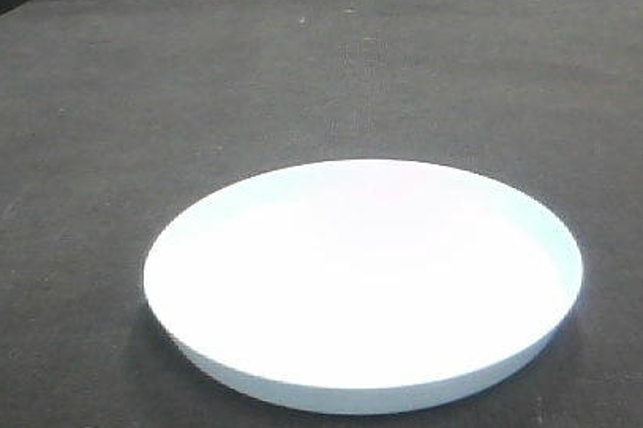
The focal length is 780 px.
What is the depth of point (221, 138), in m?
0.515
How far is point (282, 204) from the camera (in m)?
0.407
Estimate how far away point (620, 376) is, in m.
0.291
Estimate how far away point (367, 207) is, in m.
0.415
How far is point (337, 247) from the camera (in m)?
0.371
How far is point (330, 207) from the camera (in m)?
0.413
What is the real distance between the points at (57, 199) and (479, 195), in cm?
23.4
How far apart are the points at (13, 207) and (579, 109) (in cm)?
37.6
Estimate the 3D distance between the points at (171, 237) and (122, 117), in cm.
24.2
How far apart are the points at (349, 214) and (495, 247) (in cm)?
7.9
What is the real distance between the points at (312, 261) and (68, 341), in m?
0.109
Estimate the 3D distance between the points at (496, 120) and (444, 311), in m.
0.247
